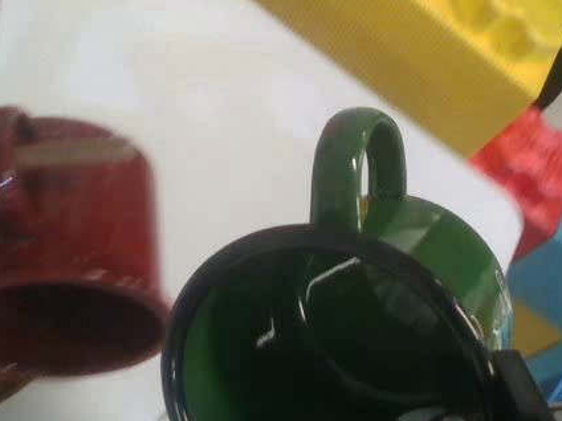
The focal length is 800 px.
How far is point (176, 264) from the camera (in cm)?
48.3
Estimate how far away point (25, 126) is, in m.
0.331
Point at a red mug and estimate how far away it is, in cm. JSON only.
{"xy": [72, 252], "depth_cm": 31.2}
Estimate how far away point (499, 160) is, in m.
1.022
